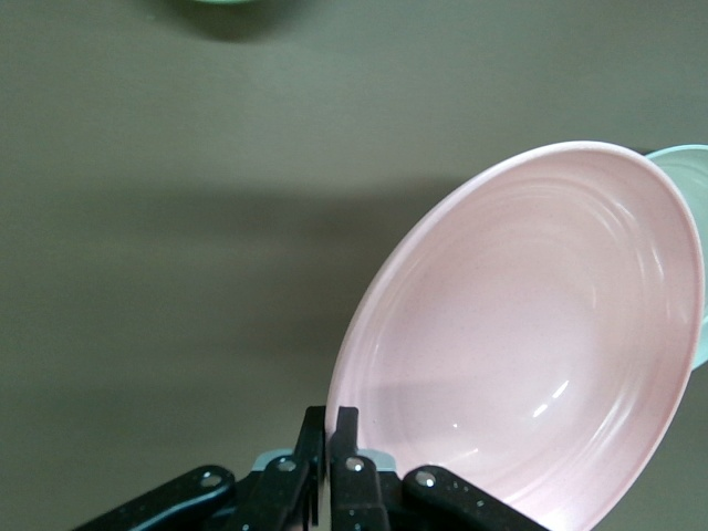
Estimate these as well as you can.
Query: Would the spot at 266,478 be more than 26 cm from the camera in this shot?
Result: No
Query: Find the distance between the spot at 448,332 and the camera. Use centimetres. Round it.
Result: I'd estimate 16 cm.
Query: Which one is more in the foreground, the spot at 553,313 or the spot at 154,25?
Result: That would be the spot at 553,313.
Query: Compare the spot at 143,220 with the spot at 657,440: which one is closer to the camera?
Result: Looks like the spot at 657,440.
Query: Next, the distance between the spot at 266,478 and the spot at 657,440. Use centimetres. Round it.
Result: approx 18 cm
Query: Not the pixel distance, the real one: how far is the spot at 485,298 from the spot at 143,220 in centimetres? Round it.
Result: About 21 cm.
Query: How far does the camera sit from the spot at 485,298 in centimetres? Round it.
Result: Roughly 17 cm.
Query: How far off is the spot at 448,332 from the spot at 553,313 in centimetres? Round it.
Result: Close to 6 cm.
